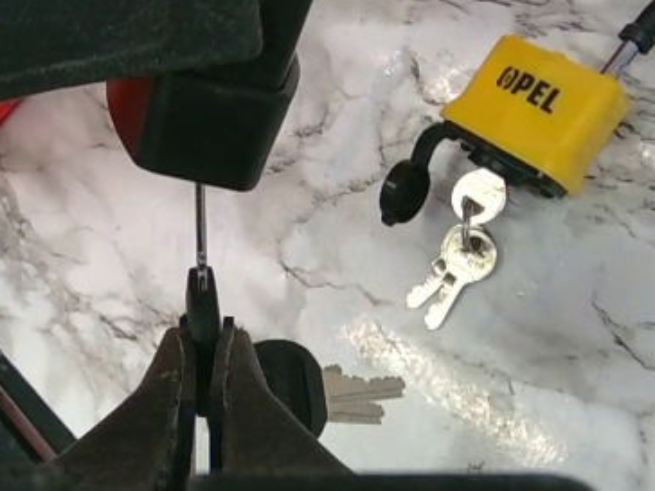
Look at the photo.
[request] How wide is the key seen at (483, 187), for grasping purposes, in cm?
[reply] ~1.9 cm
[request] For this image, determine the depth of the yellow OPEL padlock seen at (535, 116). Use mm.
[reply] ~216 mm
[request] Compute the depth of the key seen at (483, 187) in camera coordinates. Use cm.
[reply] ~23.5 cm
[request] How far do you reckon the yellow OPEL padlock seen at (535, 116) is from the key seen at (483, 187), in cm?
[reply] ~3.0 cm
